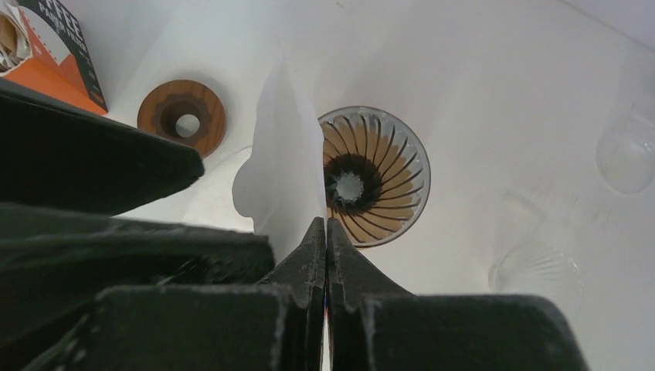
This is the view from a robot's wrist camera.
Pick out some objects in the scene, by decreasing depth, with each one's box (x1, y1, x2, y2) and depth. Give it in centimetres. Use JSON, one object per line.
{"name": "clear glass cup", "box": [596, 109, 655, 196], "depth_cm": 45.6}
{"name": "clear glass cup", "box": [488, 193, 583, 317], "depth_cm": 43.0}
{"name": "brown wooden ring", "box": [137, 80, 226, 158], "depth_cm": 38.5}
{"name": "orange black cardboard box", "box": [0, 0, 107, 114], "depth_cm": 30.8}
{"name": "white paper", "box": [232, 58, 327, 262], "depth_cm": 14.0}

